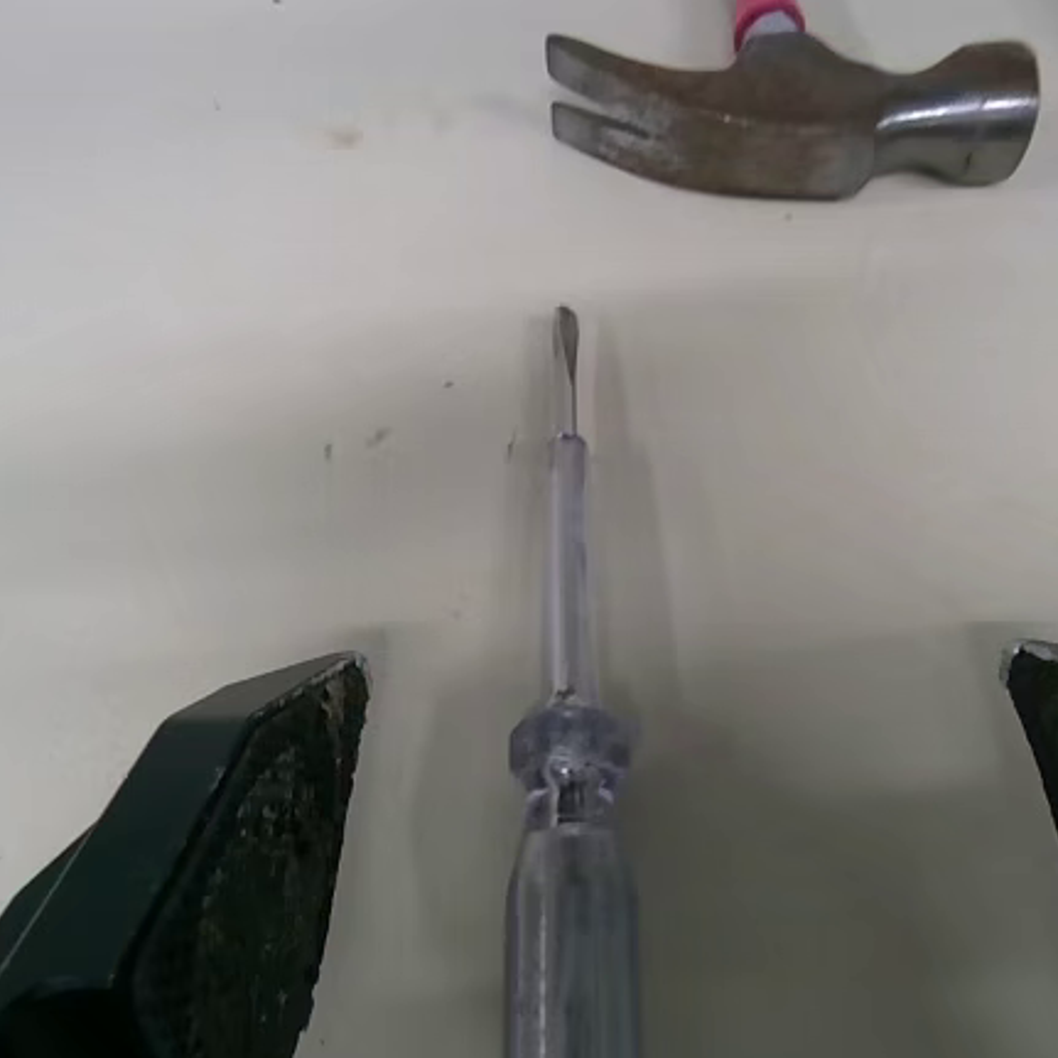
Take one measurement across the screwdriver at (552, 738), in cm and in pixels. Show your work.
True size ≈ 1.2 cm
Edges: (511, 738), (629, 738)
Size in pixels = 629 − 511 = 118 px
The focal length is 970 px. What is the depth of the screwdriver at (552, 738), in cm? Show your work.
Distance = focal length × true size ÷ size in pixels = 970 × 1.2 ÷ 118 = 9.9 cm
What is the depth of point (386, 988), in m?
0.089
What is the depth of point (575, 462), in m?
0.116
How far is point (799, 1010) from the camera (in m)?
0.087
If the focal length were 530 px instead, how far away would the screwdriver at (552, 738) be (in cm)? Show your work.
Distance = focal length × true size ÷ size in pixels = 530 × 1.2 ÷ 118 = 5.4 cm
